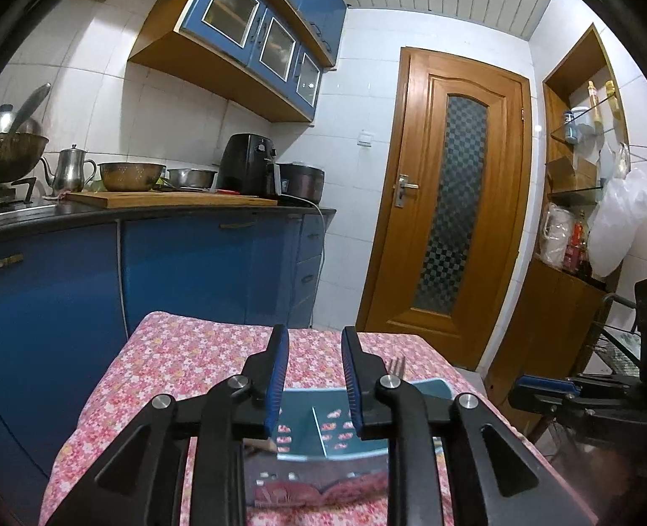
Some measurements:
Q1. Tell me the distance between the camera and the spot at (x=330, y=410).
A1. 19.2 centimetres

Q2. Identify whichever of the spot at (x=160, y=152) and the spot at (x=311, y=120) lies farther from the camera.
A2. the spot at (x=311, y=120)

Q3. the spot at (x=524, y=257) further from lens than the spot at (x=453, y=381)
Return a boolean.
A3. true

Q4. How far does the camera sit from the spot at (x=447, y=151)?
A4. 122.1 centimetres

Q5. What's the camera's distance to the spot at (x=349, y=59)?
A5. 129.5 centimetres

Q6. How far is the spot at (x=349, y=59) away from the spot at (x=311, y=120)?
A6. 52.3 centimetres

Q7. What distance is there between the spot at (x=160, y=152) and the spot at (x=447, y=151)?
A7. 142.2 centimetres

